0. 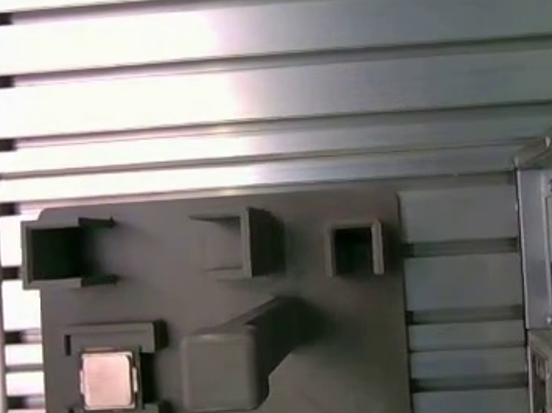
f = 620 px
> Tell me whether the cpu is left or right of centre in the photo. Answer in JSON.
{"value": "left"}
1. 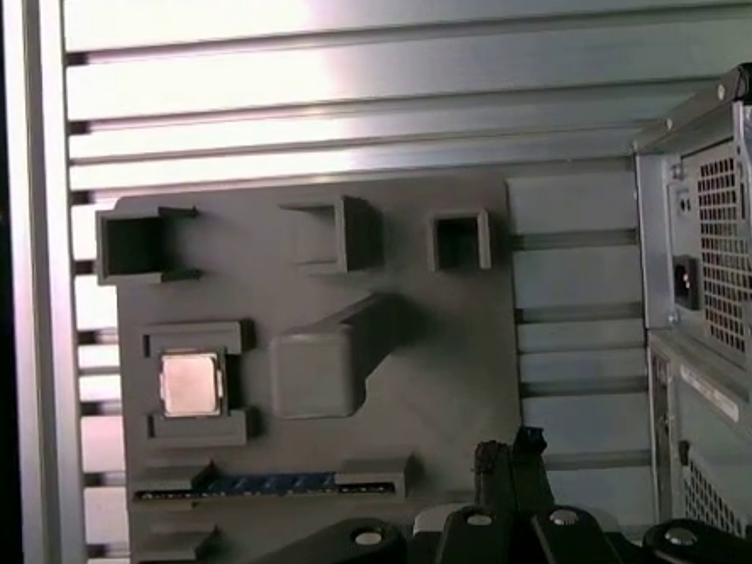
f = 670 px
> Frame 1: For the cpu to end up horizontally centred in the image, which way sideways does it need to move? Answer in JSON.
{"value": "right"}
